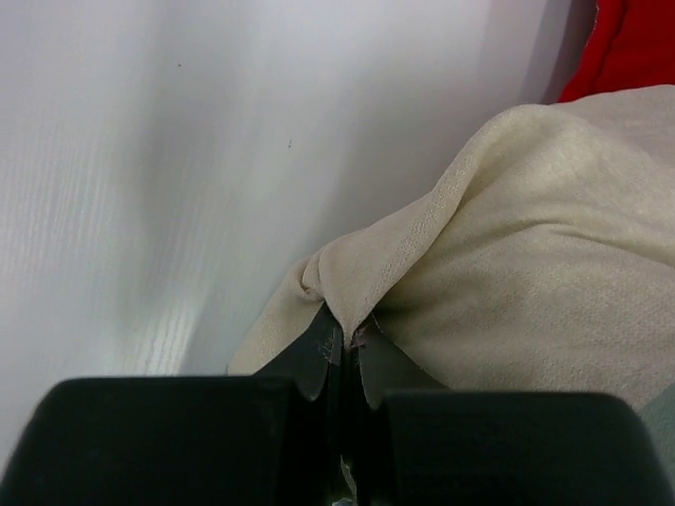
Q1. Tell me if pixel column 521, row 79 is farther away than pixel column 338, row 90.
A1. yes

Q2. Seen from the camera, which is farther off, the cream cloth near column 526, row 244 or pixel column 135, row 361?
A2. Pixel column 135, row 361 is more distant.

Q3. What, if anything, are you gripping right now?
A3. I'm gripping a bunched-up part of a cream cloth.

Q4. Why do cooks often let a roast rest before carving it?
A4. Resting helps the meat hold on to its juices, so less runs out when it's cut.

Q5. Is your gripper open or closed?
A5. Closed, or nearly so

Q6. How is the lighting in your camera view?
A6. It's fairly dim and uneven, with soft shadows on the white surface and very dark gripper fingers.

